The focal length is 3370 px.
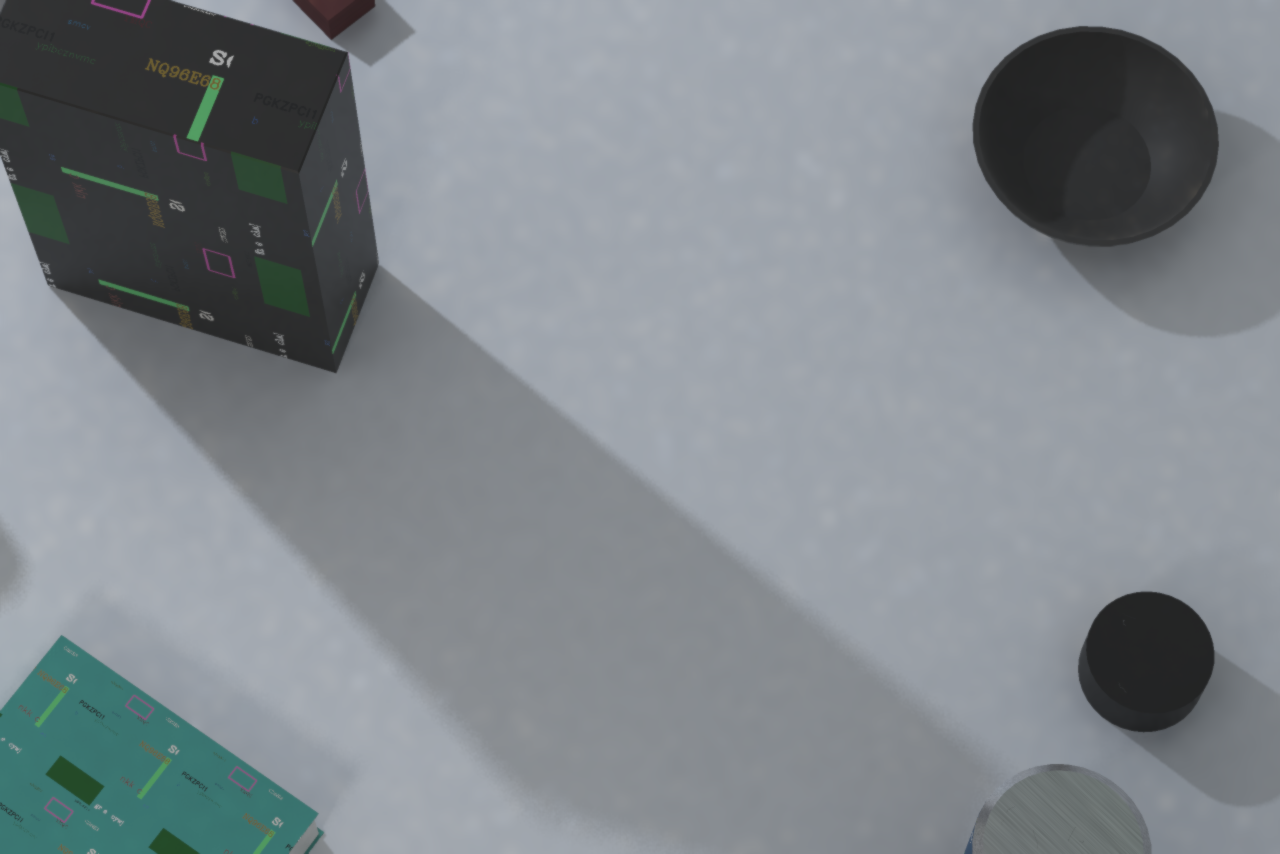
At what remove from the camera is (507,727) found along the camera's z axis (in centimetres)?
151.4

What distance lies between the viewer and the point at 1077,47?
162.0 cm

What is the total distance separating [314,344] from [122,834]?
24.5 cm

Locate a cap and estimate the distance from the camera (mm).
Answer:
(1146,661), 1499 mm

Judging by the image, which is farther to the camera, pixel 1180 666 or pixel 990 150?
pixel 990 150

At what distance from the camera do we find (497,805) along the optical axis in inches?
59.08

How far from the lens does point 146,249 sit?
1513 mm

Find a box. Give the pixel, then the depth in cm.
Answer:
[190, 169], 141.6 cm

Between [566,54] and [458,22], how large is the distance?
5.6 centimetres

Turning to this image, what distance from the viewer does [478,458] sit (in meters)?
1.56

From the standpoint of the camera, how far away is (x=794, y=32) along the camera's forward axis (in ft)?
5.41

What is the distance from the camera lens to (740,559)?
1.55m

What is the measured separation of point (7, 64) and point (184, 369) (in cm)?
22.2

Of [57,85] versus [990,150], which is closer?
[57,85]

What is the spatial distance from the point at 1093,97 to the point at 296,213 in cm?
42.6

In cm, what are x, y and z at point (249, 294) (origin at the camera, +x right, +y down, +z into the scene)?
(-17.7, -6.0, 152.3)

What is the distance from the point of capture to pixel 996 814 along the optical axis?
54.63 inches

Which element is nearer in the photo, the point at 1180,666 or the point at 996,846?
the point at 996,846

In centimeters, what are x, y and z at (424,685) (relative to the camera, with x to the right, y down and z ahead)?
(-9.7, 11.7, 152.2)
